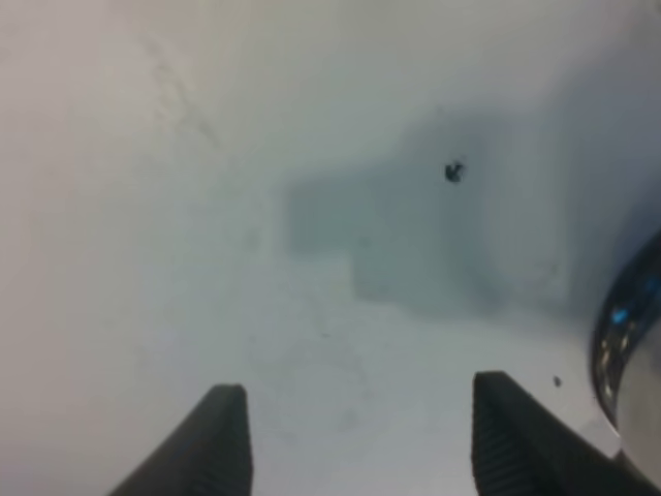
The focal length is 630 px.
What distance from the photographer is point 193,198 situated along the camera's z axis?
15.8 centimetres

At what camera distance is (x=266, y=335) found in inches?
6.86

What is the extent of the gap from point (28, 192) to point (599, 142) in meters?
0.14

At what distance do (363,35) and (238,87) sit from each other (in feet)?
0.10

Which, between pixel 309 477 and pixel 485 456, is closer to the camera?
pixel 485 456

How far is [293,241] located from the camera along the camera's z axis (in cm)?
16.1

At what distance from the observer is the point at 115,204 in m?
0.16

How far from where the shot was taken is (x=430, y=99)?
14.5 cm

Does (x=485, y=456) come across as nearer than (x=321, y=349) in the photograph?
Yes

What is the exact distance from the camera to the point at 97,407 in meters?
0.19

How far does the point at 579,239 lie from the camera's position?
15.7 cm

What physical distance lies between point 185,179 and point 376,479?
0.11m

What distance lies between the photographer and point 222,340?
176 mm

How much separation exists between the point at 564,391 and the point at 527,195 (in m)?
0.06

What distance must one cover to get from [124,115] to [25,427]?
0.11 metres

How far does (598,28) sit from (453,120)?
1.41 inches

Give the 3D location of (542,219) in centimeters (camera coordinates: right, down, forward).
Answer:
(5.2, -0.7, 15.6)

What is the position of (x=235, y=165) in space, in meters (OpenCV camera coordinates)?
(-0.024, -0.020, 0.154)

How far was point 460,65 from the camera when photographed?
14.2 centimetres

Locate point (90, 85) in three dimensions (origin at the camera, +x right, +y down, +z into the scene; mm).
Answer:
(-57, -38, 148)

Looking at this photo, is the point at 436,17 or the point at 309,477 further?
the point at 309,477
